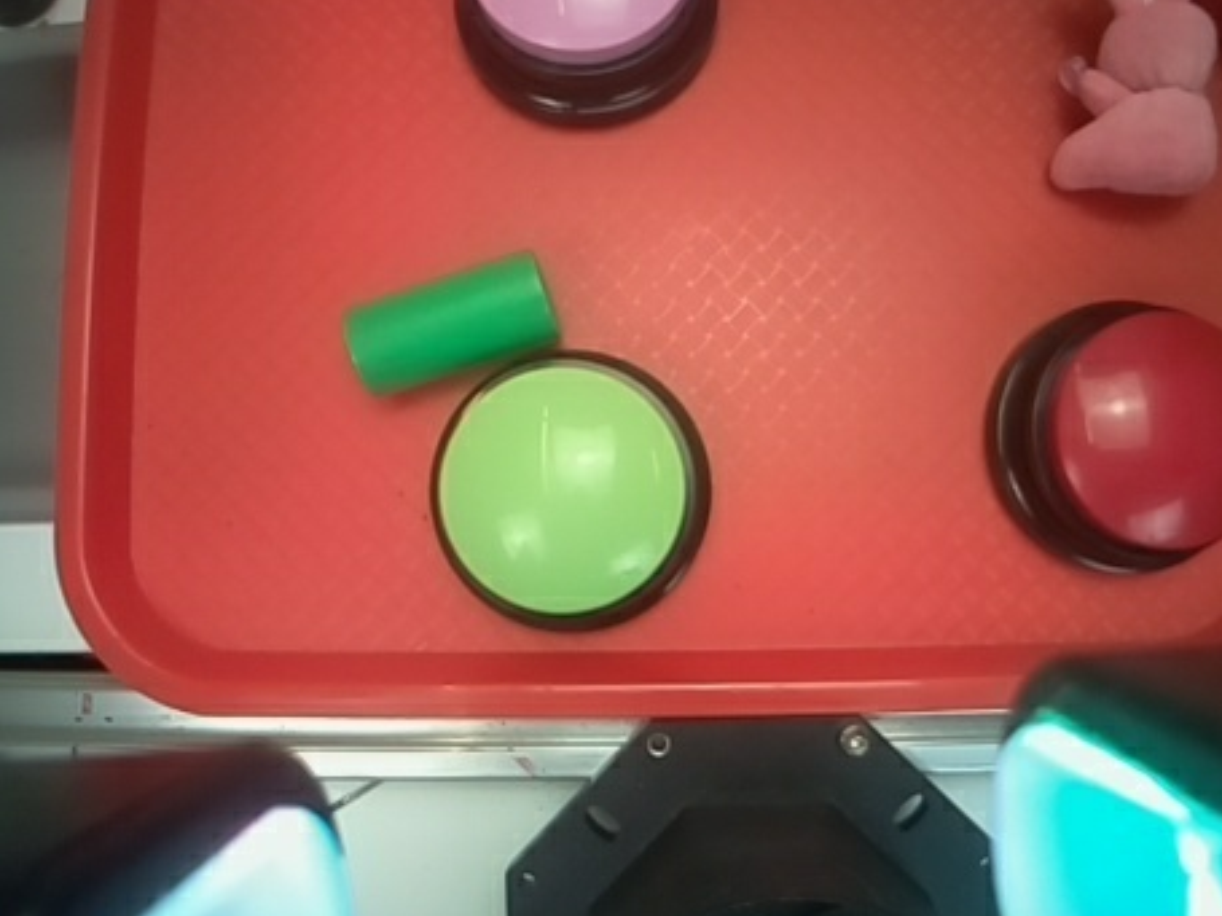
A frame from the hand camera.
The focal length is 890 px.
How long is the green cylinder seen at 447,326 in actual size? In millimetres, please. Roughly 62 mm at its longest.
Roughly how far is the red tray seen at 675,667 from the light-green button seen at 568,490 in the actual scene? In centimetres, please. I get 7 cm.
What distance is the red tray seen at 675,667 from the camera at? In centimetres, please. About 28 cm from the camera.
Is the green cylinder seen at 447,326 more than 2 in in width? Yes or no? no
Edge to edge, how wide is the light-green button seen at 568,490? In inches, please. roughly 3 in
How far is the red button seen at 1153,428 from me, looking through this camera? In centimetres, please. Its depth is about 26 cm.
